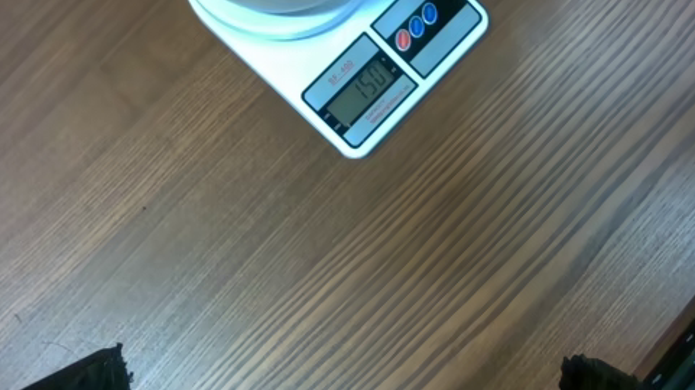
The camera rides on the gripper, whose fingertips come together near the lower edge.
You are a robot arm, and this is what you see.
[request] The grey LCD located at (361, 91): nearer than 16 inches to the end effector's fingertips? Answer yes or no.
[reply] Yes.
